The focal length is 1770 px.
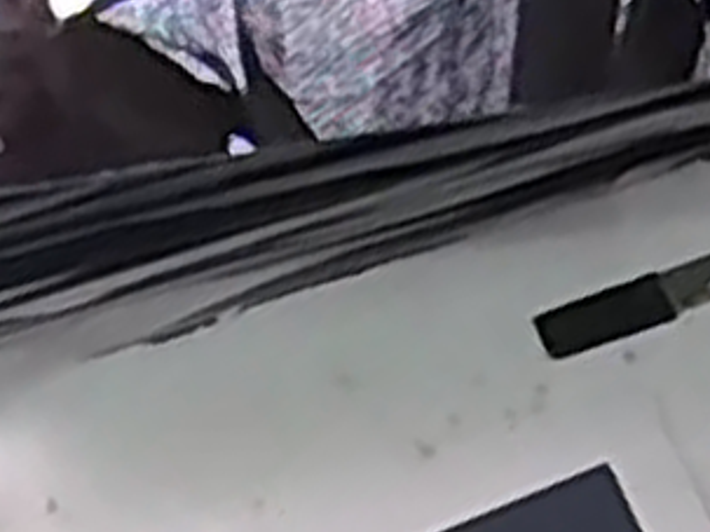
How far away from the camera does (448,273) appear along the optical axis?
67.0 cm

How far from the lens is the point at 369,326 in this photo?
2.168 feet

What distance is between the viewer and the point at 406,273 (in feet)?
2.19

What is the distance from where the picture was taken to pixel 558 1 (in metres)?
2.01

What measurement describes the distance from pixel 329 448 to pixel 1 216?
144 mm

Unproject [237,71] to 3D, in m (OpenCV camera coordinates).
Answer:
(-0.111, -0.184, 1.672)

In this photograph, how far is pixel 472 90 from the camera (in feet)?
6.64

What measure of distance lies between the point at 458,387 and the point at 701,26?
4.487 feet

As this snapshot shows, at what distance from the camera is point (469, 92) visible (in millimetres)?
2025

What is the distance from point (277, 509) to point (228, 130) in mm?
1126

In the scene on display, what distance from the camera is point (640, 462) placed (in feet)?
2.07

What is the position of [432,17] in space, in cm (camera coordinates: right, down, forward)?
(8.0, -25.6, 182.5)

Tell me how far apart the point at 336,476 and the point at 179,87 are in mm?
1094

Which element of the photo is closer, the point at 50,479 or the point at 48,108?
the point at 50,479

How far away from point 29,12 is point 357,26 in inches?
12.56

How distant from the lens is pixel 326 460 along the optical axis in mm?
641

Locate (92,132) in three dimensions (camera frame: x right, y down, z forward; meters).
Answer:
(-0.249, -0.126, 1.676)

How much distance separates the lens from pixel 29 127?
1671mm

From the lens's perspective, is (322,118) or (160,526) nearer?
(160,526)

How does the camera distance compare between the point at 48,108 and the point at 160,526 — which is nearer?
the point at 160,526

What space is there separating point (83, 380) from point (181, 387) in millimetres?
37
